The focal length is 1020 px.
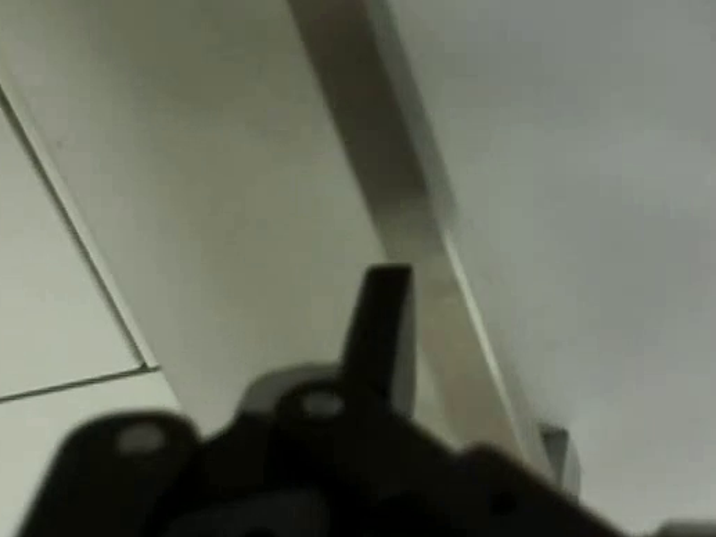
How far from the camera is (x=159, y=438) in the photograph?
0.112 metres

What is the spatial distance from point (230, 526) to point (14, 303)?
1.786 ft

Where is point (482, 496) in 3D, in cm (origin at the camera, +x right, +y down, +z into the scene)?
(1.1, 2.0, 9.3)

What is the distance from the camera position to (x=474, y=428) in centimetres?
20.6

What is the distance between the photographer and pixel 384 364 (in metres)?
0.129

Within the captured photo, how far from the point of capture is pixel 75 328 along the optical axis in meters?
0.626

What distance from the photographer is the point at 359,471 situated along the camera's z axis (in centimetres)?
10.4

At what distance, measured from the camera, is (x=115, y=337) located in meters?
0.623

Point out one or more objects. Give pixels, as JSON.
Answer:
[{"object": "silver bar handle", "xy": [335, 6]}]

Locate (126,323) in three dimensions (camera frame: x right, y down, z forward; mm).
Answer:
(-131, 30, 616)

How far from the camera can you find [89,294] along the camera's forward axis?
24.09 inches

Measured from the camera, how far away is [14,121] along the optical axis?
0.567 meters
